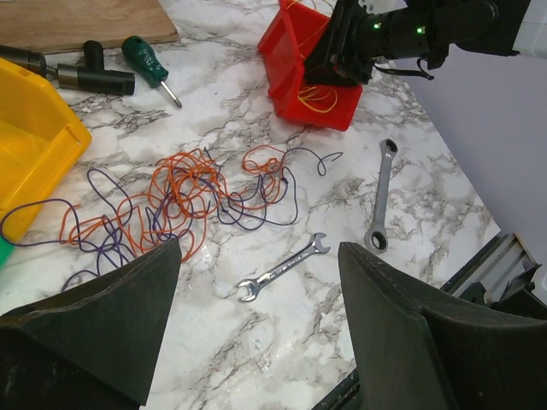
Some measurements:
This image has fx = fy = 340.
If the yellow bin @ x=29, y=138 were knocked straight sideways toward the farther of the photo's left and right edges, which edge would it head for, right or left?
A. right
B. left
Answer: A
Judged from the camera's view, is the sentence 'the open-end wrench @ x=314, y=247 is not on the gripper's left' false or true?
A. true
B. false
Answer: A
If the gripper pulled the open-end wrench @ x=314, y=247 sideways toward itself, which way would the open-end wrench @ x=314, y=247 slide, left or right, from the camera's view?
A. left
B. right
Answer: A
